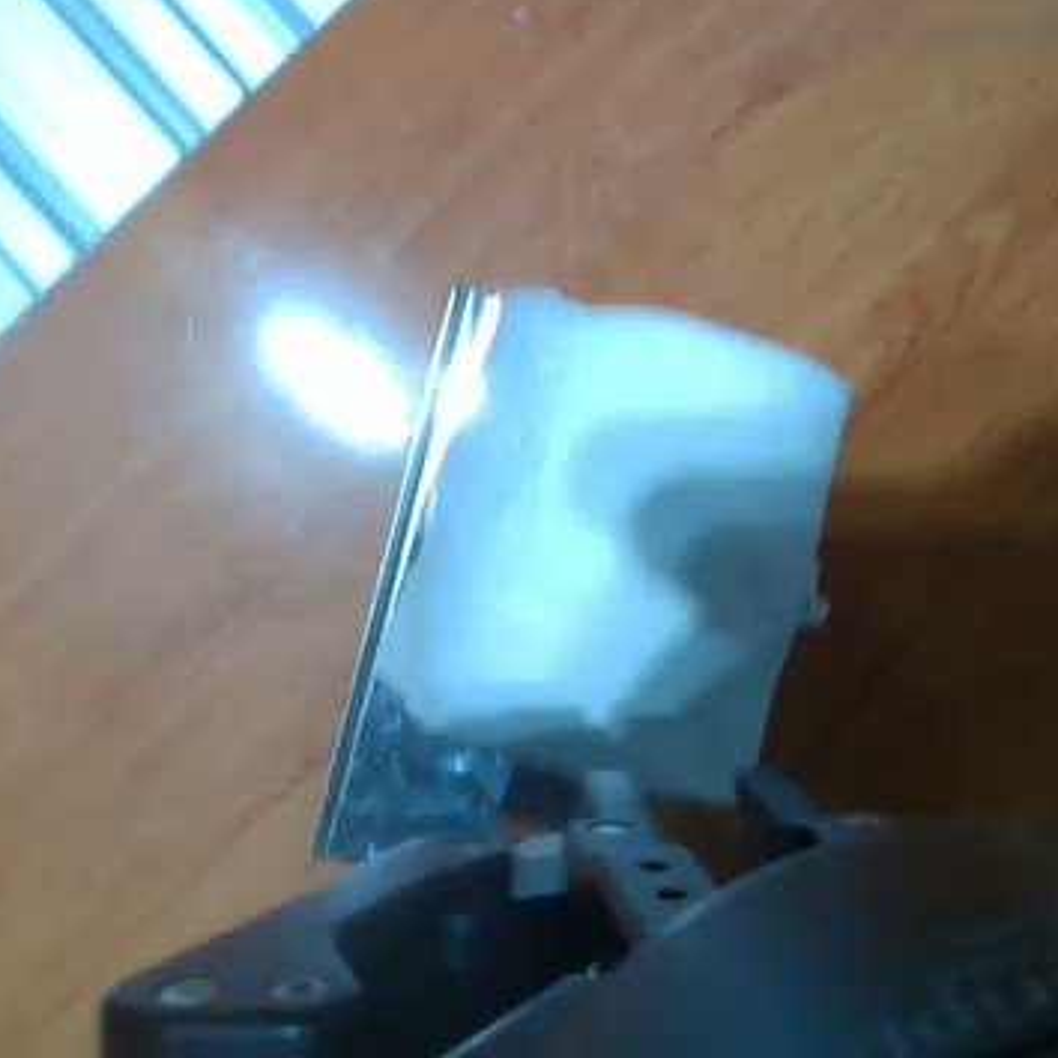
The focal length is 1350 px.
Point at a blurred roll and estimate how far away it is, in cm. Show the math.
Location: (614, 551)
Opposite edges: (555, 767), (665, 311)
Apparent size = √((665 − 555)² + (767 − 311)²) = 469 px
Real size ≈ 11.0 cm
Distance = focal length × real size ÷ apparent size = 1350 × 11.0 ÷ 469 = 31.7 cm
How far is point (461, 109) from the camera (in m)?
0.419
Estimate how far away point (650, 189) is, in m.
0.420
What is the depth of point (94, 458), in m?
0.424
